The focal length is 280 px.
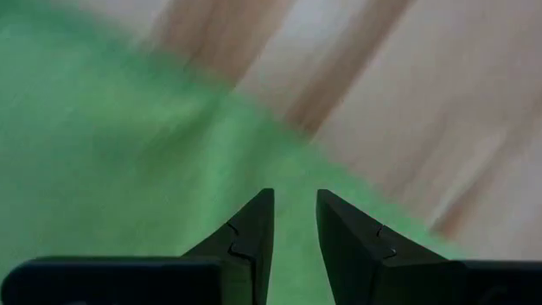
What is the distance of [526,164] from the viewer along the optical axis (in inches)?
6.11

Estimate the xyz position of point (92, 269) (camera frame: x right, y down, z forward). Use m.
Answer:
(-0.022, 0.014, 0.034)

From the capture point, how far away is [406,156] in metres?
0.146

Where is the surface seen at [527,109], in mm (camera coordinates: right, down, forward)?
(139, -23, 148)

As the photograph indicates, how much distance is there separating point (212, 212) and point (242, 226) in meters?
0.074

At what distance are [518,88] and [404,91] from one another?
0.063m

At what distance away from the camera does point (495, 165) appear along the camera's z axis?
0.500 feet

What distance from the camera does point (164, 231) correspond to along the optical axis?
0.141 m

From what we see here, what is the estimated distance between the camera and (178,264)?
3.5 centimetres

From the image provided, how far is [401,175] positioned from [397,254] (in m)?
0.099

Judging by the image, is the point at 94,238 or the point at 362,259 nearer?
the point at 362,259

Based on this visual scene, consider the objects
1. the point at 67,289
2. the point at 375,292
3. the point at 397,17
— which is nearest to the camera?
the point at 67,289

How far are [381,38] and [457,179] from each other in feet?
0.285

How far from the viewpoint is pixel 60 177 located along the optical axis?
0.129 meters

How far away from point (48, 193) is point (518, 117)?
241 millimetres

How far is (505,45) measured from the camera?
143mm

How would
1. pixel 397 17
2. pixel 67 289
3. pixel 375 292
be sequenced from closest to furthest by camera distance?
pixel 67 289 → pixel 375 292 → pixel 397 17

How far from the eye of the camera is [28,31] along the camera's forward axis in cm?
11.6

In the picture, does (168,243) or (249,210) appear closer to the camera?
(249,210)

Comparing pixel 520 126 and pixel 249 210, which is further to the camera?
pixel 520 126

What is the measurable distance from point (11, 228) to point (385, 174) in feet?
0.606

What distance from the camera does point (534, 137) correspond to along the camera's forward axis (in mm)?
152

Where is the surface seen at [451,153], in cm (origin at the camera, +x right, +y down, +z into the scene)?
(9.7, 0.0, 14.7)
